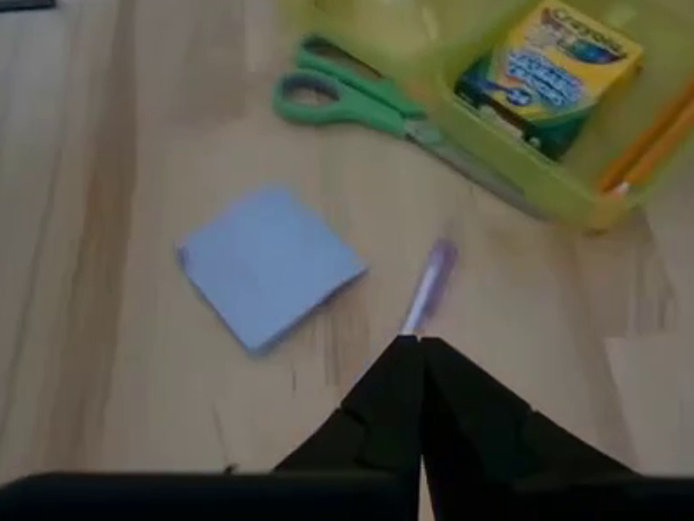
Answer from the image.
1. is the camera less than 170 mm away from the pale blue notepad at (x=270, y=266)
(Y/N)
N.
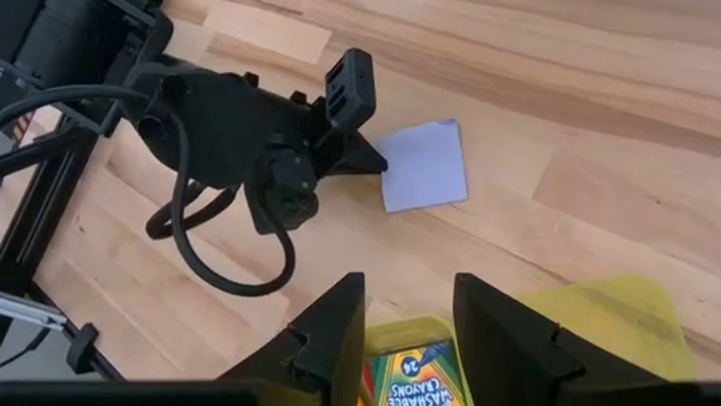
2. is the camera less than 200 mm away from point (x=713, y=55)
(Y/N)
N.
